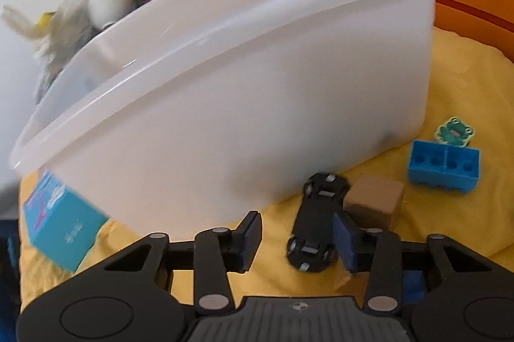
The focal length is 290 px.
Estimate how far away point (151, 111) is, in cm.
11.3
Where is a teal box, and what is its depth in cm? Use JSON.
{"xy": [62, 224], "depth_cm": 19.2}
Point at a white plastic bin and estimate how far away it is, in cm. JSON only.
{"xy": [285, 65], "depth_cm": 12.4}
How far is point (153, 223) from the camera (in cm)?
16.9
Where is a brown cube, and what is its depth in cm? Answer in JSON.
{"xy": [373, 201], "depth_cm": 14.6}
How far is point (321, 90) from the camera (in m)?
0.143
